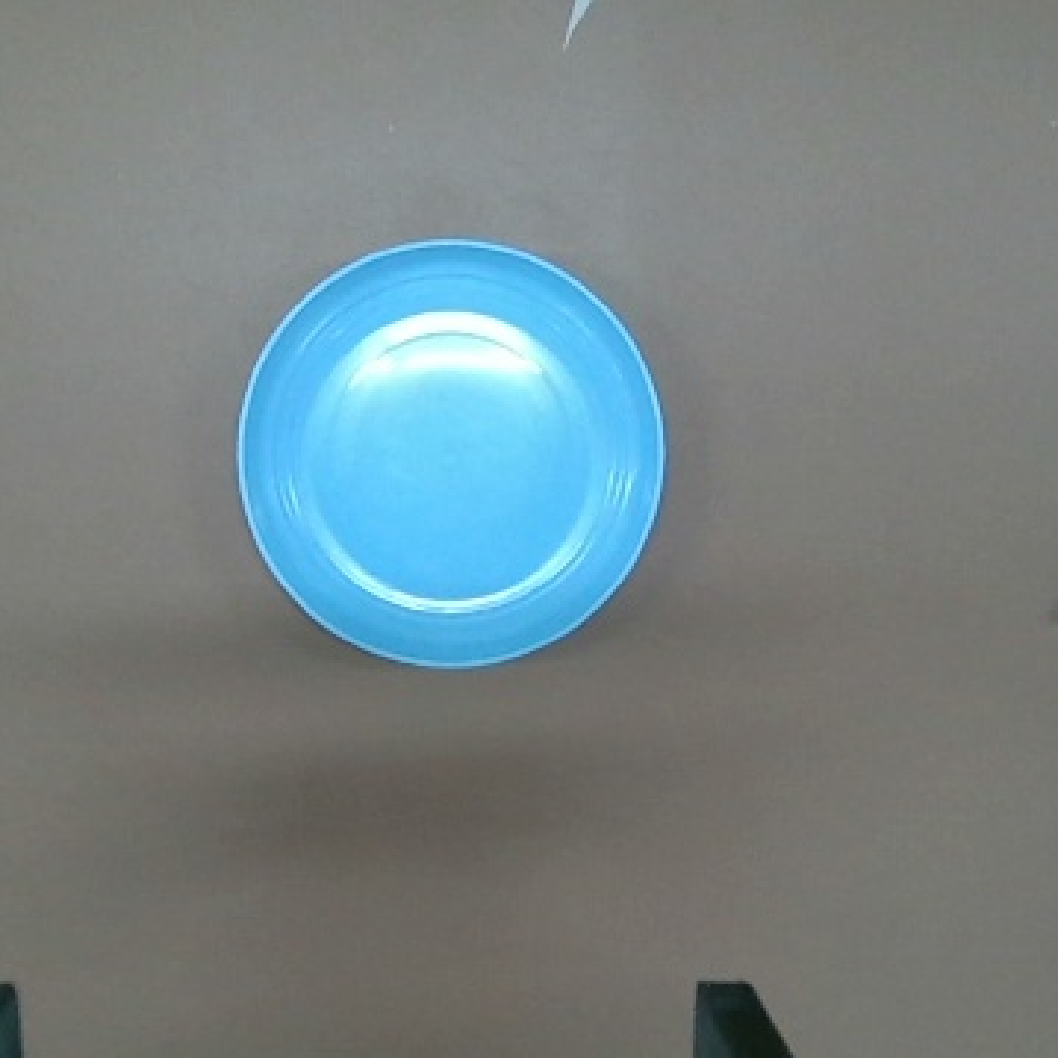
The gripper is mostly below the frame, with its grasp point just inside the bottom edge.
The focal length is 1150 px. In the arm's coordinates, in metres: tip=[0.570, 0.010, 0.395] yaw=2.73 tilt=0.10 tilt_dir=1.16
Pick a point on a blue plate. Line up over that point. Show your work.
Blue plate: at (455, 443)
Going straight down, the gripper lands at: (412, 553)
Offset right in the image ~ 0.021 m
Offset up in the image ~ 0.052 m
Image right, in the arm's axes = (cos(yaw), sin(yaw)) = (cos(2.73), sin(2.73)) = (-0.916, 0.400)
Image up, in the arm's axes = (-sin(yaw), cos(yaw)) = (-0.400, -0.916)
Move = offset right * image right + offset up * image up = 0.021 * (-0.916, 0.400) + 0.052 * (-0.400, -0.916) = (-0.040, -0.039) m
Target = tip + move = (0.570, 0.010) + (-0.040, -0.039) = (0.530, -0.029) m
Distance to move = sqrt((-0.040)**2 + (-0.039)**2) = 0.056 m
Lined up to begin with (within 0.02 m)? 0.056 >= 0.02, so no
